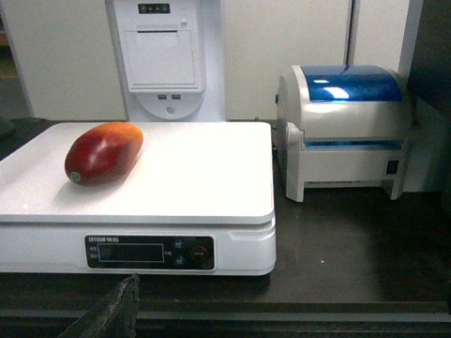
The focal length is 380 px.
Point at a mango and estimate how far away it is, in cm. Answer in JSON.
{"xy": [103, 152], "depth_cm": 39.6}
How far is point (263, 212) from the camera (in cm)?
37.4
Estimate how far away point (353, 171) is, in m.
0.536
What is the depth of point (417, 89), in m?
0.483
